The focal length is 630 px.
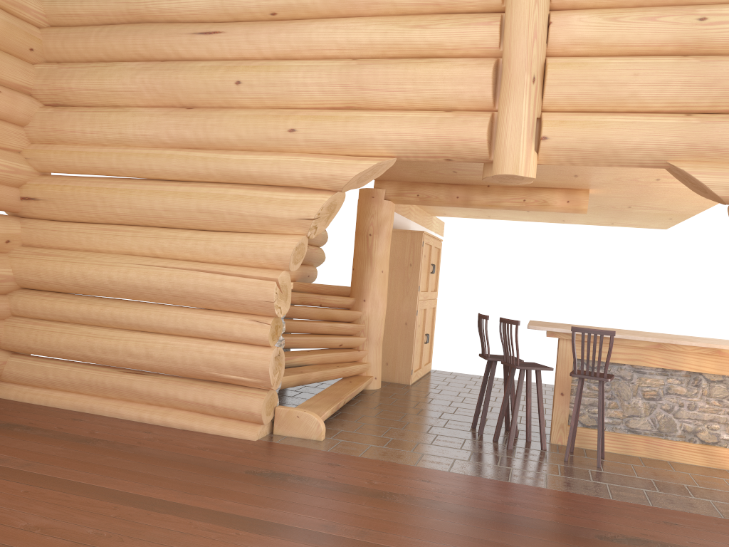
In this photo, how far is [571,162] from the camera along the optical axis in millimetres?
5409

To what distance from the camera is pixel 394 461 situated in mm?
5693

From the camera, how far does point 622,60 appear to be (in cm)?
521

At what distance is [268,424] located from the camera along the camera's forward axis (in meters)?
6.20

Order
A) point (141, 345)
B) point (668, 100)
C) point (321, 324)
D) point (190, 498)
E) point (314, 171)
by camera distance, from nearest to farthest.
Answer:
point (190, 498) → point (668, 100) → point (314, 171) → point (141, 345) → point (321, 324)

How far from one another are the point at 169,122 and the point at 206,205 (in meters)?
0.93

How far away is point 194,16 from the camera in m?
6.43

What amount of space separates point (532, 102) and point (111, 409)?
16.3 ft

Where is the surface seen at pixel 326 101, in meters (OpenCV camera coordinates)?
(-0.36, -1.63, 5.97)

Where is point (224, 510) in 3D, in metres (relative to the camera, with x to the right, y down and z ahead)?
(-0.94, 1.59, 4.23)

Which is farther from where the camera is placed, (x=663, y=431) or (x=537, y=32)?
(x=663, y=431)

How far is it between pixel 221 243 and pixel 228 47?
6.39 feet

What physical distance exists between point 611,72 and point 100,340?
5447 millimetres

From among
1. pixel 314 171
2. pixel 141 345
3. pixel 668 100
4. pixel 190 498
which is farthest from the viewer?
pixel 141 345

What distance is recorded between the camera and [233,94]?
6.20m

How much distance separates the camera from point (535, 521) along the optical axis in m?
4.51

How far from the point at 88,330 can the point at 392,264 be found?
15.7 feet

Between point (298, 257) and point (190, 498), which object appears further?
point (298, 257)

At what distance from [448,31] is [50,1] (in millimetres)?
4368

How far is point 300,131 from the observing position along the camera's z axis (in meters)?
5.94

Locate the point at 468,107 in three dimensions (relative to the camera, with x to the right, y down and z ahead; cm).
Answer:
(93, -149, 564)

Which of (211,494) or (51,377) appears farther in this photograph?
(51,377)

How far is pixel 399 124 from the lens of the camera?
5.68 metres
